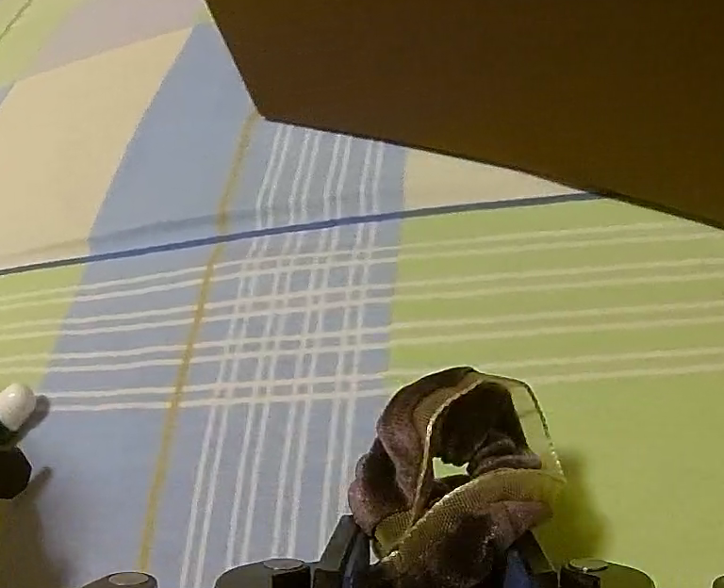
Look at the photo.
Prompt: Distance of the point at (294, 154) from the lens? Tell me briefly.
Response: Somewhere near 29.7 cm.

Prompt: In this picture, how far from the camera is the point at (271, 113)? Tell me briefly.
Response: 30.9 cm from the camera.

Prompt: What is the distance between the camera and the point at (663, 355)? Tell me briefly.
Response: I'd say 19.8 cm.

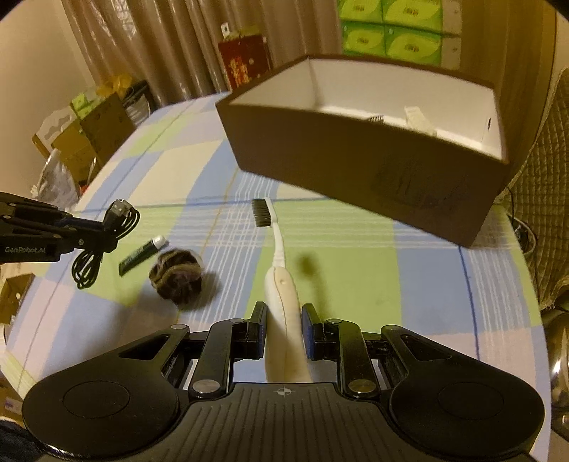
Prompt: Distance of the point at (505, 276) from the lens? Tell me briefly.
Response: Somewhere near 21.0 cm.

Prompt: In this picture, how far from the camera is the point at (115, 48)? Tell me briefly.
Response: 111.6 cm from the camera.

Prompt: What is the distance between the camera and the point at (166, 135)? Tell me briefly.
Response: I'd say 56.4 cm.

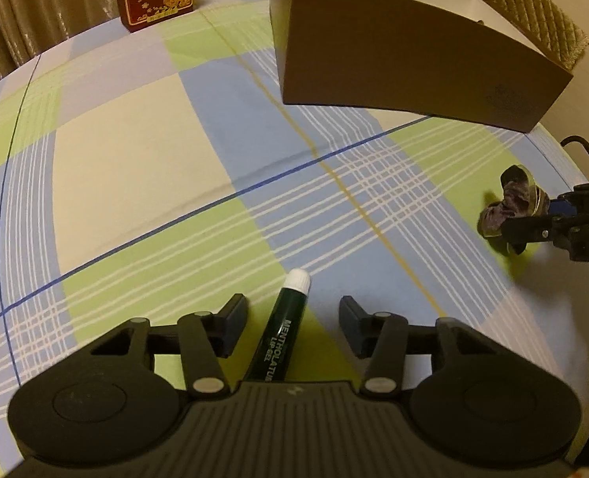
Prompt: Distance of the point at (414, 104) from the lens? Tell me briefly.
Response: Somewhere near 25.5 cm.

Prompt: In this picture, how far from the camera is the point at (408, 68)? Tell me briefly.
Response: 21.2 cm from the camera.

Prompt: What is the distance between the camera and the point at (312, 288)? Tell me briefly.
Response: I'd say 18.0 cm.

